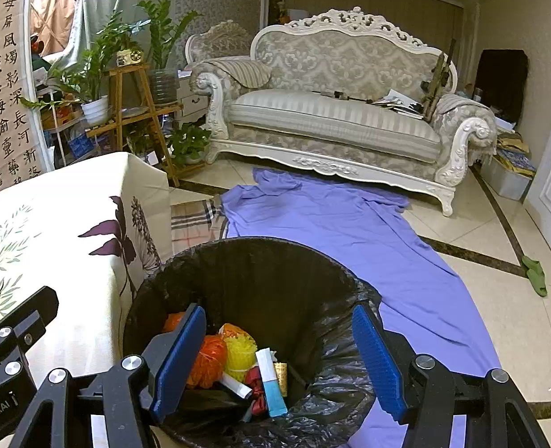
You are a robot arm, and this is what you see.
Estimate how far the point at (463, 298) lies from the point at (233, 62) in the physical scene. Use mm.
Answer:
1908
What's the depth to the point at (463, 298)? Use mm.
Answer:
939
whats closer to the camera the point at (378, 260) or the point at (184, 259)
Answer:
point at (184, 259)
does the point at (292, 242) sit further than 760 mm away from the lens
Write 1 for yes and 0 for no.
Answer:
0
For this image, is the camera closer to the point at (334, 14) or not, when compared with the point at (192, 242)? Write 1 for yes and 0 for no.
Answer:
0
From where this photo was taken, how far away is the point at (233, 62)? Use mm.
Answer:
1630
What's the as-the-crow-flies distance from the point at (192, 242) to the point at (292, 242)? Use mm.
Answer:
924
